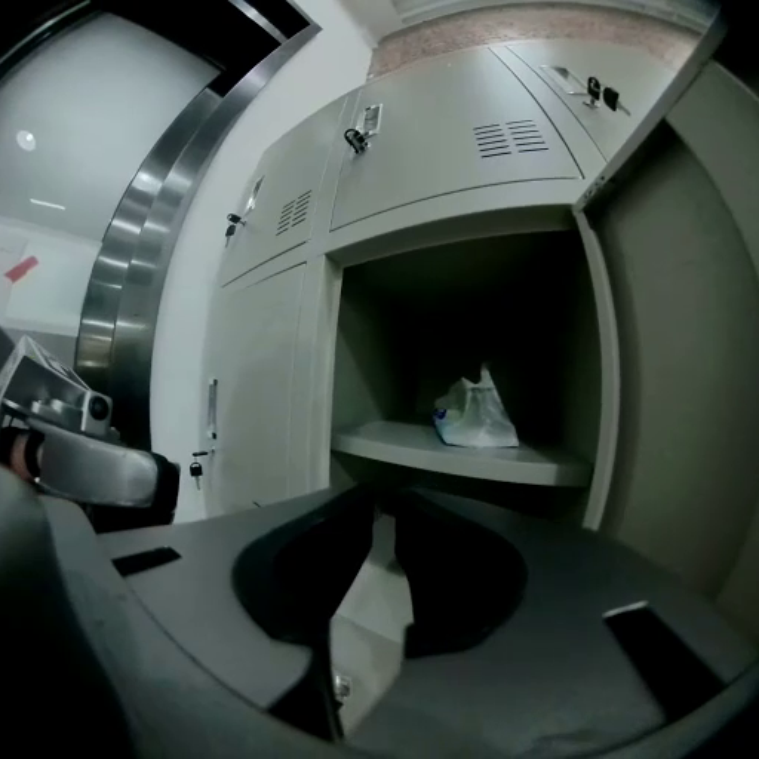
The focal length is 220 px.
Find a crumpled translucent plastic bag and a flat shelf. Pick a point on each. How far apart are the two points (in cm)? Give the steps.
Crumpled translucent plastic bag: at (478, 415), depth ≈ 24.7 cm
Flat shelf: at (402, 443), depth ≈ 24.8 cm
Gap across the image ≈ 9.4 cm
Depth gap = 24.8 − 24.7 = 0.1 cm
Distance = √(gap across the image² + depth gap²) = √(9.4² + 0.1²) = 9.4 cm
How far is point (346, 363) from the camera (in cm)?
31.6
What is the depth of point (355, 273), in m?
0.307
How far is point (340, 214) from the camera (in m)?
0.231
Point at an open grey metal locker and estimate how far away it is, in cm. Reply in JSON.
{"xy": [446, 229], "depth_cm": 18.0}
